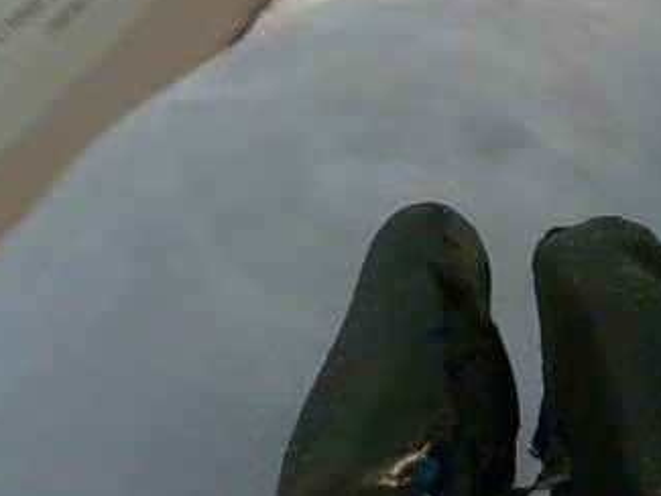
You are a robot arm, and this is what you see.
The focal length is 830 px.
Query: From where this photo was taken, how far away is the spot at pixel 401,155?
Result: ~214 millimetres
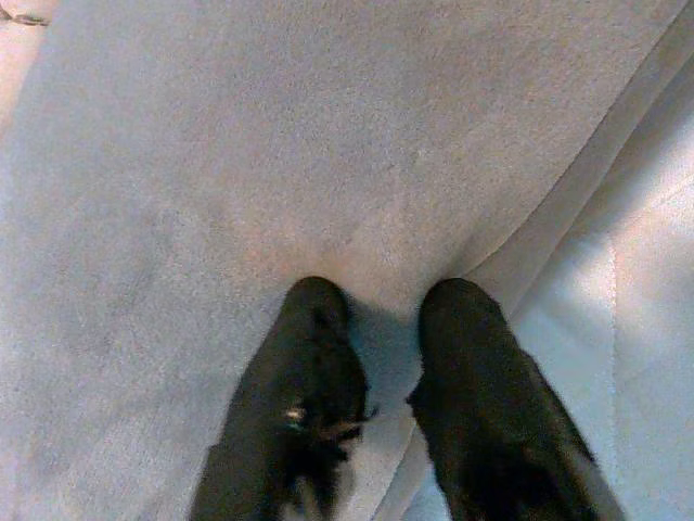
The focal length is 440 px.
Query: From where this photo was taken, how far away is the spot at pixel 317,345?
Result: ~73 millimetres
